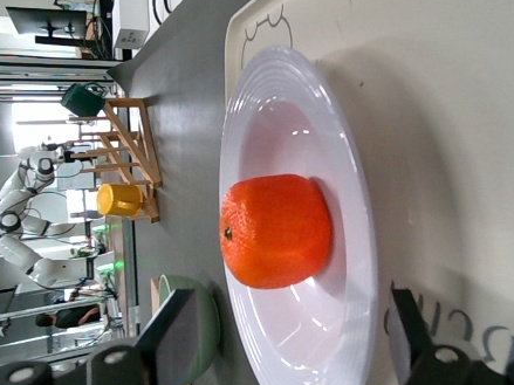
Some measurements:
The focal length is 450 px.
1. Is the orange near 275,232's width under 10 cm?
yes
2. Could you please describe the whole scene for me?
The view is turned sideways and shows a grey table holding a pale tray, with an orange fruit on a white plate and dark gripper parts at the edge. A green bowl sits nearby, and a wooden rack holds a yellow mug and a dark green mug. White robot arms and a person can be seen in the background.
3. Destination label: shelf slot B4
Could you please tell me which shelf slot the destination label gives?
Slot B4
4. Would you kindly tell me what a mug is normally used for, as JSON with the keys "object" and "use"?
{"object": "mug", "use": "holding drinks"}
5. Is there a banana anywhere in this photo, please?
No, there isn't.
